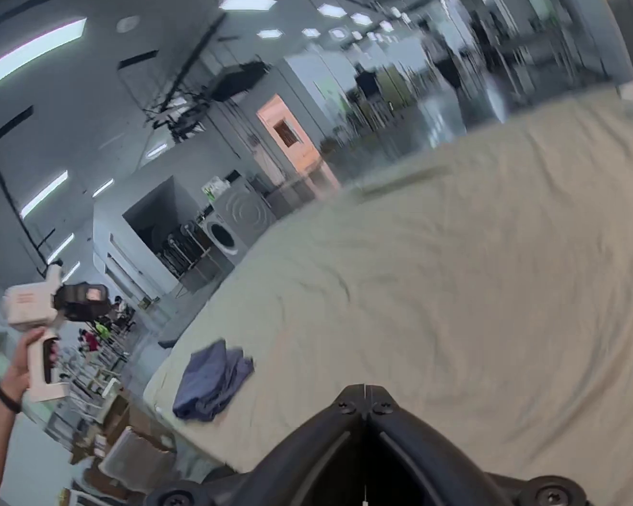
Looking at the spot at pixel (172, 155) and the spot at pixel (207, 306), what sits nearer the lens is the spot at pixel (207, 306).
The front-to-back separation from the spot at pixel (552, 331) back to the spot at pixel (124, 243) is 5.7m.
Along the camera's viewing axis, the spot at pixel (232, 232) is 2.8m out.
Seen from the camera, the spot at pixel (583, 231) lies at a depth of 0.3m.
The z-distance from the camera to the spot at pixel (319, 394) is 0.4m.
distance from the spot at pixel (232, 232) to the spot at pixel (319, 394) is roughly 2.6m
